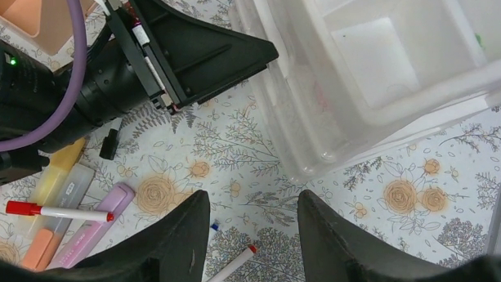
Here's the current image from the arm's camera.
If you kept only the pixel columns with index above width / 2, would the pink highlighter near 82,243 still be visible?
no

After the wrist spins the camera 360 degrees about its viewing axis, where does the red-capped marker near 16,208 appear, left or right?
left

